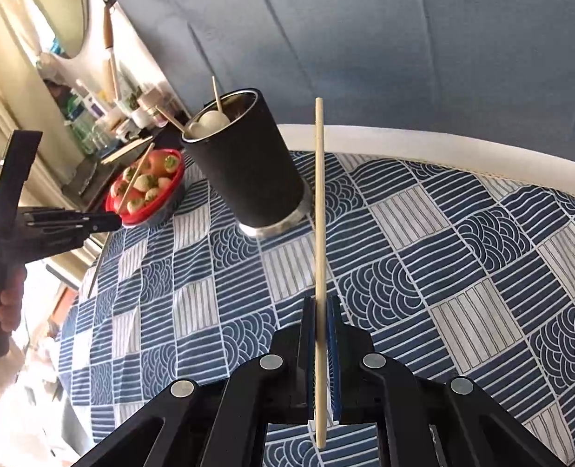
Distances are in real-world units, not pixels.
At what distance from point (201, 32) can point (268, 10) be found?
0.537ft

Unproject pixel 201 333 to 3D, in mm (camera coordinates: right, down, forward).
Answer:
(-106, 121, 323)

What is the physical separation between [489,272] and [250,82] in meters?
0.473

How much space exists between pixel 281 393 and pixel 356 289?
22.6 cm

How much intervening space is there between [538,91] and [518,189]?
12.9 cm

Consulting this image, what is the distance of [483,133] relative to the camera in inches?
12.17

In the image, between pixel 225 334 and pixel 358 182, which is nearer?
pixel 225 334

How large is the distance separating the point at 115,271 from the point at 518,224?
63.3 centimetres

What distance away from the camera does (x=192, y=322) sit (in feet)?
1.118

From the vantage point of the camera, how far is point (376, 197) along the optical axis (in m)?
0.347

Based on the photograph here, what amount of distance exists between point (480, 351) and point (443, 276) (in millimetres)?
87

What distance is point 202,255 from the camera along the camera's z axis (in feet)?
1.302

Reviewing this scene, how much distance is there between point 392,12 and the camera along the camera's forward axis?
0.795 feet

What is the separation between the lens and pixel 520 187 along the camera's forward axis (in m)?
0.262

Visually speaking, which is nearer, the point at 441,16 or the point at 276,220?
the point at 441,16

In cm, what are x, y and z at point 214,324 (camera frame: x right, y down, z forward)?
(-9.0, 10.9, 32.7)

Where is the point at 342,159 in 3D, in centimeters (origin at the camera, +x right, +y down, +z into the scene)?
(8.0, -11.1, 41.1)

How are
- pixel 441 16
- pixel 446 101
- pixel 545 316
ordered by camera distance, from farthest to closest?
pixel 446 101, pixel 441 16, pixel 545 316

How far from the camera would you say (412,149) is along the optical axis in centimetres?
38.2

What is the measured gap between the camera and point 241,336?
305 mm

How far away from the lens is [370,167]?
0.374 meters

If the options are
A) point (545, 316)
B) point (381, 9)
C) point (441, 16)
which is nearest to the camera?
point (545, 316)
